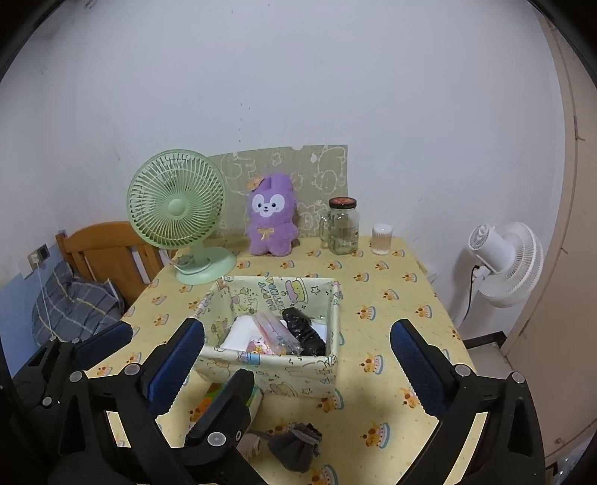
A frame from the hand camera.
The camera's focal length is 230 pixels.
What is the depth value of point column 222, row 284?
Roughly 368 mm.
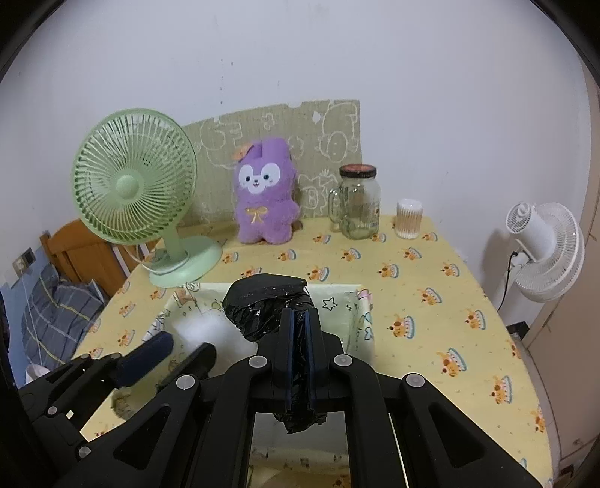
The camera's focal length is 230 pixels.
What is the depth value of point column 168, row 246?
Roughly 415 mm.
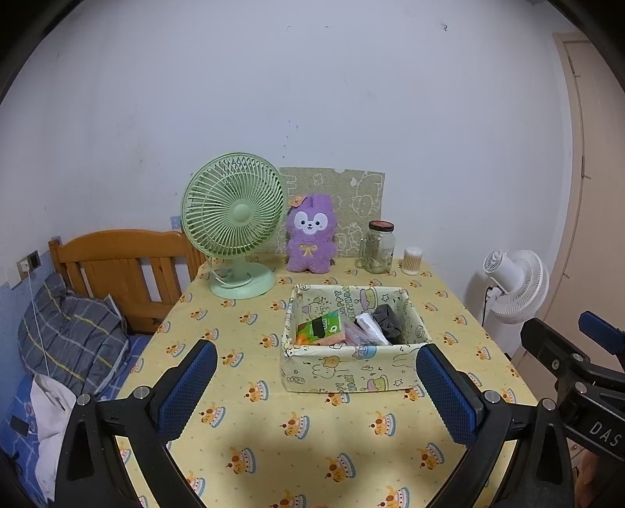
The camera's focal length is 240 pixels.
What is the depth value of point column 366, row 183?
Roughly 677 mm.
